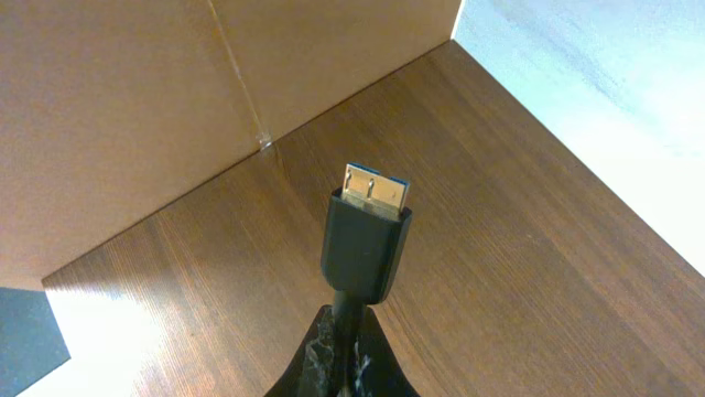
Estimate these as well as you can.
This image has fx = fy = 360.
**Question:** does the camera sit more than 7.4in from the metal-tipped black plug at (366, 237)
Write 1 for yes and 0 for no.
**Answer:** 0

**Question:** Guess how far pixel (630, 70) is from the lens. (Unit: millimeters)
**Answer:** Somewhere near 459mm.

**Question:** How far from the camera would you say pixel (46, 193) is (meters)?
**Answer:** Estimated at 0.409m.

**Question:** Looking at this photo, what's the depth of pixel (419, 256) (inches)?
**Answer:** Its depth is about 21.3in.

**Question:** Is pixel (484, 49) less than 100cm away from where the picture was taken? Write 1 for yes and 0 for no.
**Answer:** 1

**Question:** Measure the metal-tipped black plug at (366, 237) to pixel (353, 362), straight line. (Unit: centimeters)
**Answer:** About 2.9cm.

